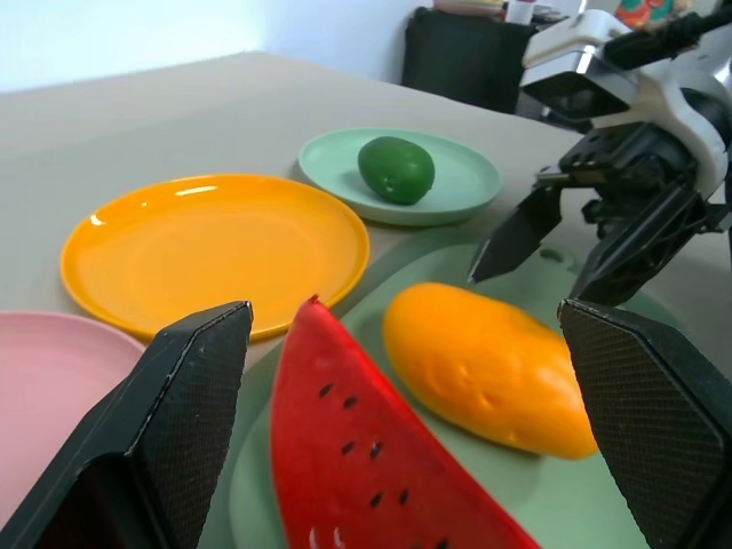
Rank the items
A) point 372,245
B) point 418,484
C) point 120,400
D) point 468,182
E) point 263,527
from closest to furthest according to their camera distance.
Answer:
point 120,400 → point 418,484 → point 263,527 → point 372,245 → point 468,182

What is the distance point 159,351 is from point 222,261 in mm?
246

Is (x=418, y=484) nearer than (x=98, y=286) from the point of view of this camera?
Yes

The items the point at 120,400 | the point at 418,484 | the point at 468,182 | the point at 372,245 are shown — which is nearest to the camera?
the point at 120,400

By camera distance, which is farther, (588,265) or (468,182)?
(468,182)

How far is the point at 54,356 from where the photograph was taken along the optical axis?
22.2cm

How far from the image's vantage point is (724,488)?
2.23 inches

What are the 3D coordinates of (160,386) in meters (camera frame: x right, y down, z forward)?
(-0.029, 0.016, 0.064)

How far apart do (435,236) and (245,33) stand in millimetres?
712

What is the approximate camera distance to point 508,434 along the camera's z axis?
0.19 m

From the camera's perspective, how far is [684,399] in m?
0.06

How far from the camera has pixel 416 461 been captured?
12.0 cm

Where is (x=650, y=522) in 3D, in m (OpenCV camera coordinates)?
(0.045, 0.039, 0.070)

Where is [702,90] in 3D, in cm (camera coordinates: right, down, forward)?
(15.4, -8.6, 20.3)

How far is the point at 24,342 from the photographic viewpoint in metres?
0.23

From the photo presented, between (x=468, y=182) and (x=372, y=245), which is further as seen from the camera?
(x=468, y=182)

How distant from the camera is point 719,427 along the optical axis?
0.06m

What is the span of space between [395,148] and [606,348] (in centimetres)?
31.9

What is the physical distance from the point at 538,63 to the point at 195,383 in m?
0.20

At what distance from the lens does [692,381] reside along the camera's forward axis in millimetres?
64

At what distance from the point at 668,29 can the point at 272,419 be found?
8.23 inches

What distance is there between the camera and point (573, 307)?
9.6 centimetres

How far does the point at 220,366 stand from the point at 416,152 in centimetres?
32.7
